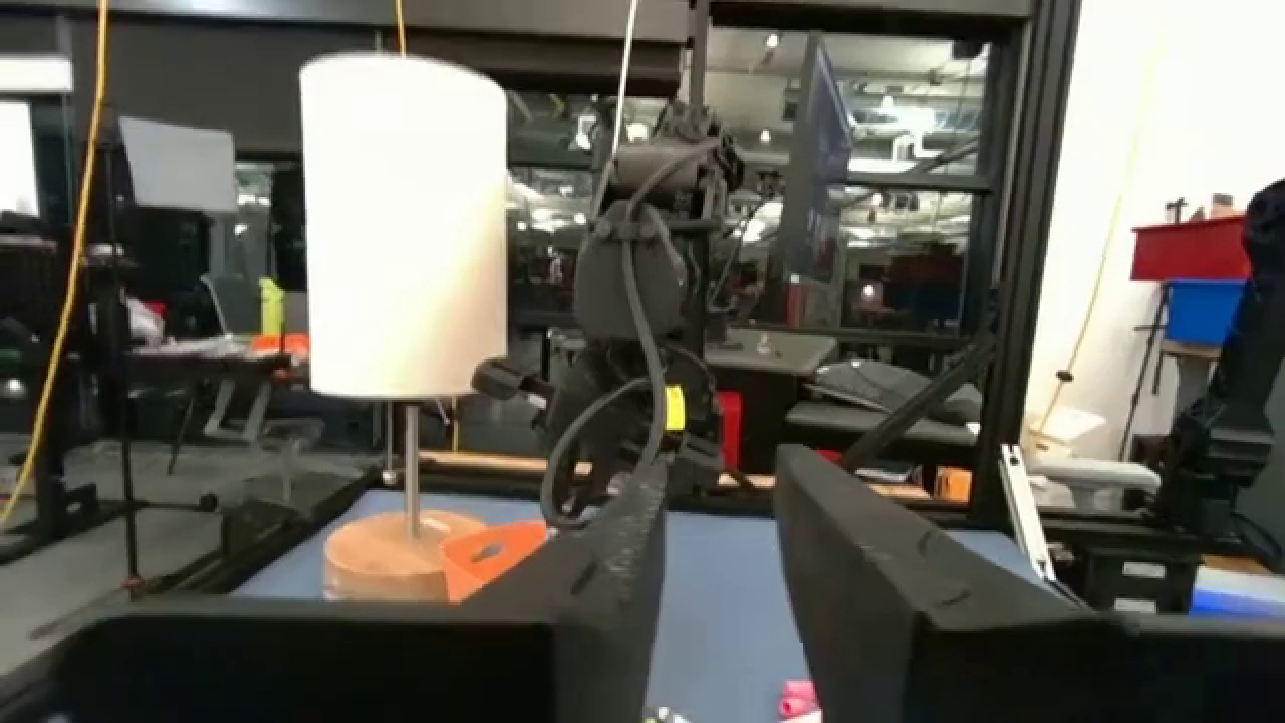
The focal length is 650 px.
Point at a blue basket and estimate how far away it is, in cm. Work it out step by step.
Pixel: (1201, 300)
Edges: (1201, 345), (1207, 279)
Apparent size = √((1207 − 1201)² + (345 − 279)²) = 66 px
True size ≈ 21.6 cm
Depth = focal length × true size ÷ apparent size = 650 × 21.6 ÷ 66 = 212.7 cm
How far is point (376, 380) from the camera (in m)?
0.48
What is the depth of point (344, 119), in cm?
45.1
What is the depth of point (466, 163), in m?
0.48
